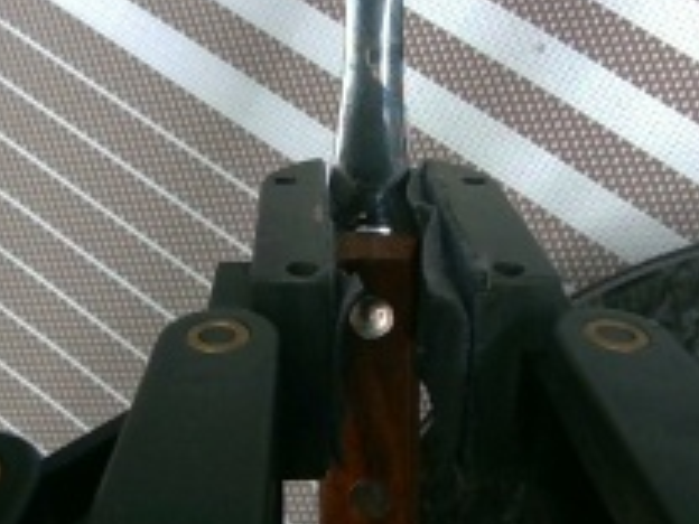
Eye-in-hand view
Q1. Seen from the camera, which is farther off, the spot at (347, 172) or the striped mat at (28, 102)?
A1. The striped mat at (28, 102)

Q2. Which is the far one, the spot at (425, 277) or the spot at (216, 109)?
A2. The spot at (216, 109)

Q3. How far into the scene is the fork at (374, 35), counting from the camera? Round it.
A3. 4 inches

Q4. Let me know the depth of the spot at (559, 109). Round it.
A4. 7 inches

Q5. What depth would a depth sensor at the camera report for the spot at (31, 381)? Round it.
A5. 8 inches

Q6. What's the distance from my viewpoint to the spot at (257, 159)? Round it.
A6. 7 inches

